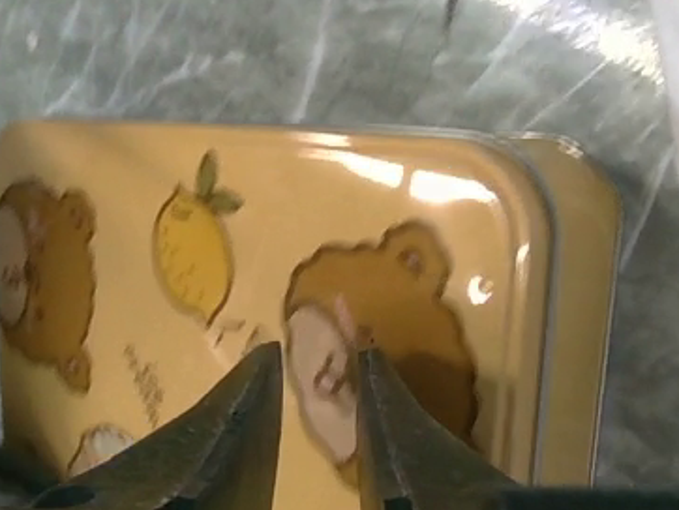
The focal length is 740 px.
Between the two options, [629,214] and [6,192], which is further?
[6,192]

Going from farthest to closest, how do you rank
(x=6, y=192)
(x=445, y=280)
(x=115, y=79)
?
1. (x=115, y=79)
2. (x=6, y=192)
3. (x=445, y=280)

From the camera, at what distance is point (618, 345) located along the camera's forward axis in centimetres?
18.3

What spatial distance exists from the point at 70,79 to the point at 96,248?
4.94 inches

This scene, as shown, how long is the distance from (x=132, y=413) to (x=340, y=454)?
0.073m

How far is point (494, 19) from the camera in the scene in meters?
0.193

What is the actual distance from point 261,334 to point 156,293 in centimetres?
3.7

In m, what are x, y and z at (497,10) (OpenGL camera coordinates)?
(0.041, 0.063, -0.192)

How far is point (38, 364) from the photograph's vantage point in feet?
0.758

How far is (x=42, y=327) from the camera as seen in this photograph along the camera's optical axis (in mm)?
227

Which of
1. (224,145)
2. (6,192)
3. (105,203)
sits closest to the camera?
(224,145)

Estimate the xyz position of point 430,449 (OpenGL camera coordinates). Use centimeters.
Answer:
(1.1, -2.4, -9.1)

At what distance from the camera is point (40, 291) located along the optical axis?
0.226 meters

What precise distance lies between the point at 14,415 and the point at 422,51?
0.175 m

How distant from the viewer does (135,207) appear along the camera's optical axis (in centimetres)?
19.4

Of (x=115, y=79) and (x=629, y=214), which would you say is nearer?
(x=629, y=214)

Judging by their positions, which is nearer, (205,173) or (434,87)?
(205,173)

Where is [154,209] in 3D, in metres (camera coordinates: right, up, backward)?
(-0.047, 0.012, -0.190)

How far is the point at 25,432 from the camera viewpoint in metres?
0.241

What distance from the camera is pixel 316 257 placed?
16.0 centimetres

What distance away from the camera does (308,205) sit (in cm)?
15.9

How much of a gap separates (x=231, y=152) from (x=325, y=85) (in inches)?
2.61

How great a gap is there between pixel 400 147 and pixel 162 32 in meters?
0.156
